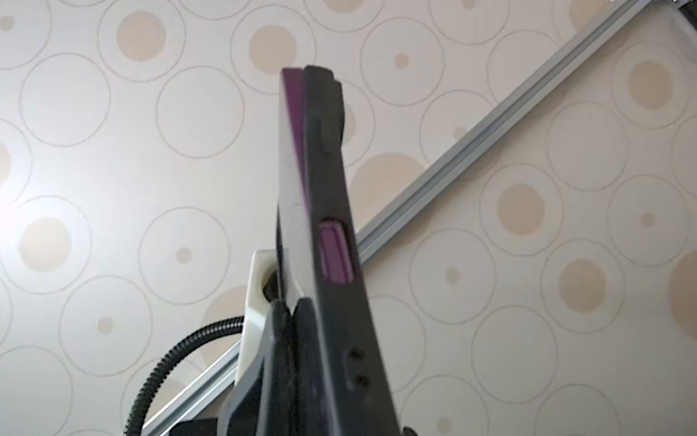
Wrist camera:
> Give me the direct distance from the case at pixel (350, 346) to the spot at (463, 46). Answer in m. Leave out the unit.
0.647
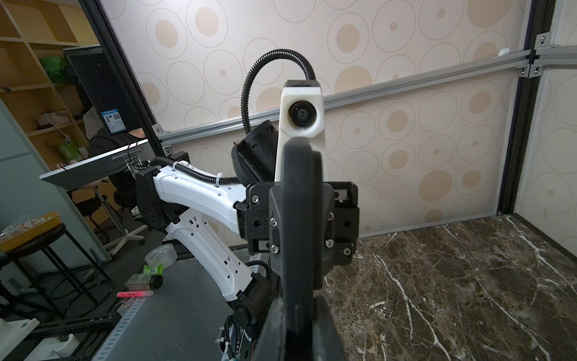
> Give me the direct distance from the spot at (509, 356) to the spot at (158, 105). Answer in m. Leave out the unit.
0.959
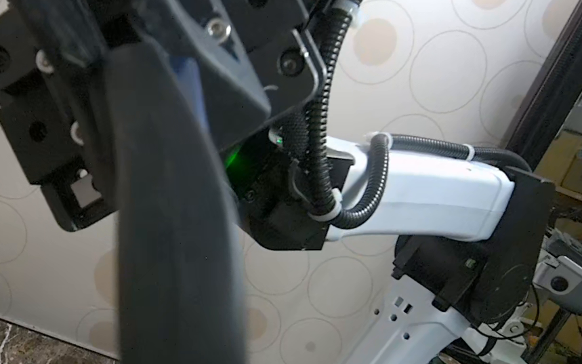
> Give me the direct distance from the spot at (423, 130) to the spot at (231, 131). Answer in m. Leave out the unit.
0.655
